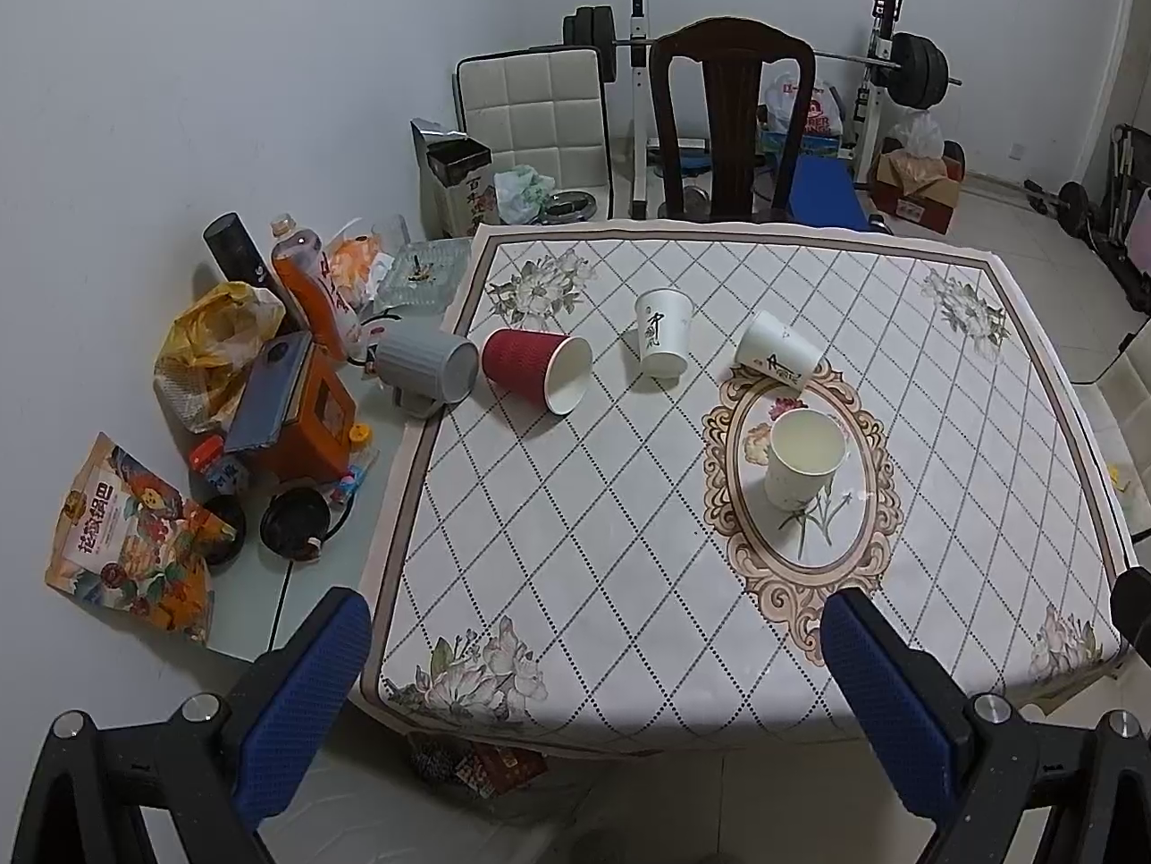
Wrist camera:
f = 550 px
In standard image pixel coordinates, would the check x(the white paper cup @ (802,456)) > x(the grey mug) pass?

yes

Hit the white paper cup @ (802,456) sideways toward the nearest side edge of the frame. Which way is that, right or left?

right

